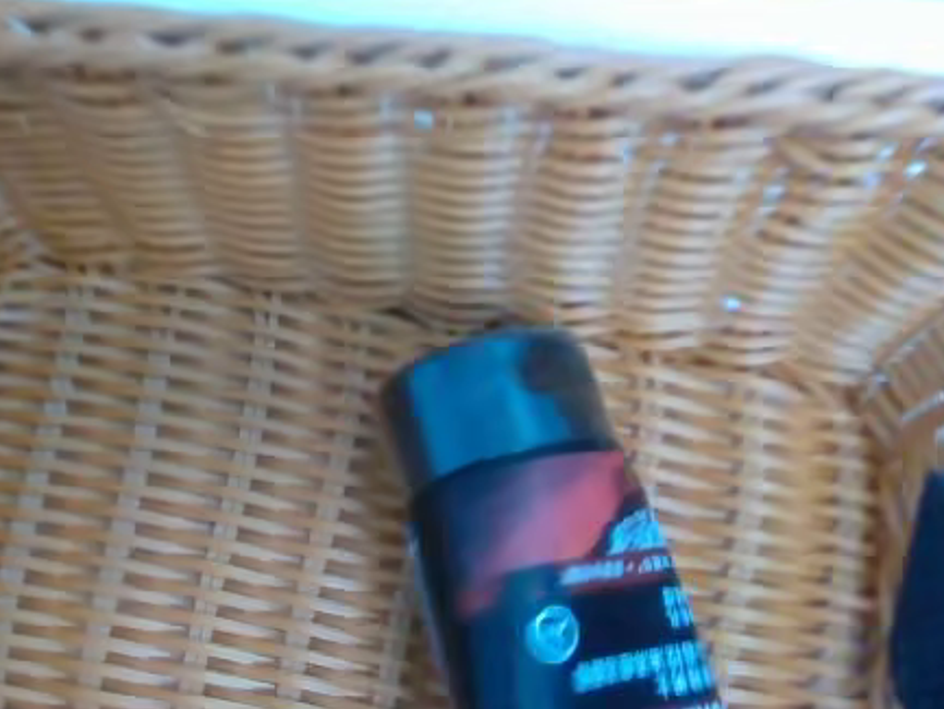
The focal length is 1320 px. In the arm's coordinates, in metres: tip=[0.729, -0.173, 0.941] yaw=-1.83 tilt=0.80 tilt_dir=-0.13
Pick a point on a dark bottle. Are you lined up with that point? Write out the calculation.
Dark bottle: at (570, 646)
Where the gripper would land if it went straight down: (436, 694)
Offset right in the picture ≈ 0.025 m
Offset up in the picture ≈ 0.007 m
Picture right, in the arm's axes = (cos(yaw), sin(yaw)) = (cos(-1.83), sin(-1.83)) = (-0.256, -0.967)
Picture up, in the arm's axes = (-sin(yaw), cos(yaw)) = (0.967, -0.256)
Move = offset right × picture right + offset up × picture up = 0.025 × (-0.256, -0.967) + 0.007 × (0.967, -0.256) = (0.000, -0.026) m
Target = tip + move = (0.729, -0.173) + (0.000, -0.026) = (0.729, -0.199) m
Length of the move = √(0.000² + (-0.026)²) = 0.026 m
Lined up (within 0.02 m)? 0.026 ≥ 0.02, so no
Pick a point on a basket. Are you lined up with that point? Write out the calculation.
Basket: at (55, 280)
Where the gripper would land if it went straight down: (436, 694)
Offset right in the picture ≈ -0.090 m
Offset up in the picture ≈ 0.098 m
Picture right, in the arm's axes = (cos(yaw), sin(yaw)) = (cos(-1.83), sin(-1.83)) = (-0.256, -0.967)
Picture up, in the arm's axes = (-sin(yaw), cos(yaw)) = (0.967, -0.256)
Move = offset right × picture right + offset up × picture up = -0.090 × (-0.256, -0.967) + 0.098 × (0.967, -0.256) = (0.118, 0.062) m
Target = tip + move = (0.729, -0.173) + (0.118, 0.062) = (0.847, -0.111) m
Length of the move = √(0.118² + 0.062²) = 0.133 m
Lined up (within 0.02 m)? 0.133 ≥ 0.02, so no
